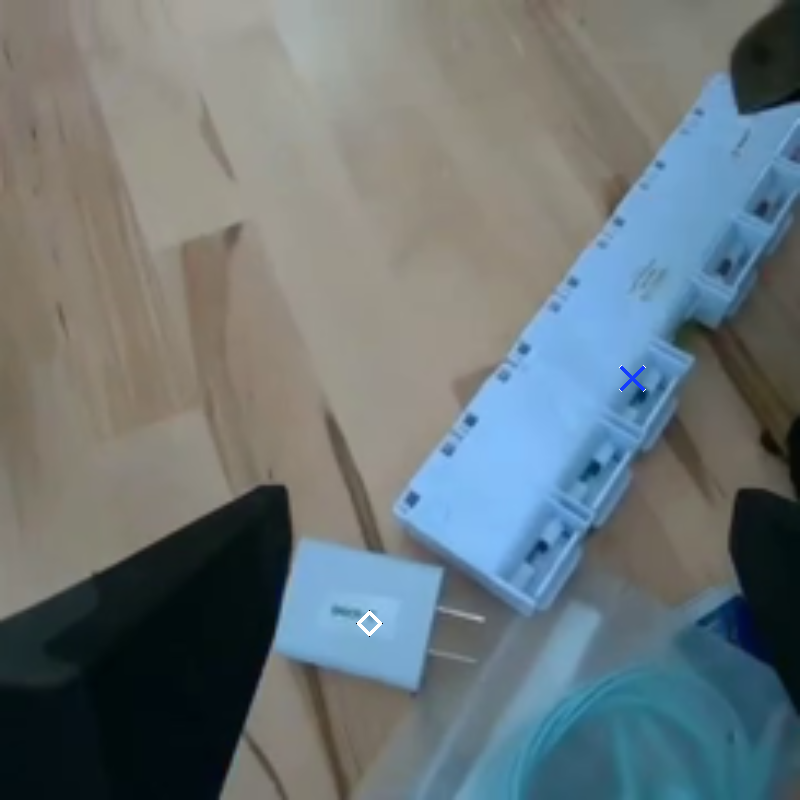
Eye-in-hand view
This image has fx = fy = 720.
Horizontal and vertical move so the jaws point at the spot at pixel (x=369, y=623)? left: 0.035m, down: 0.083m
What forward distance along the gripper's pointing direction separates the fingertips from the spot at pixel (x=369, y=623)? 0.085m
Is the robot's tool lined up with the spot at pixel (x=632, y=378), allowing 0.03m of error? no
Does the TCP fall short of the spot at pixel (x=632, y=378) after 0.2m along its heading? no
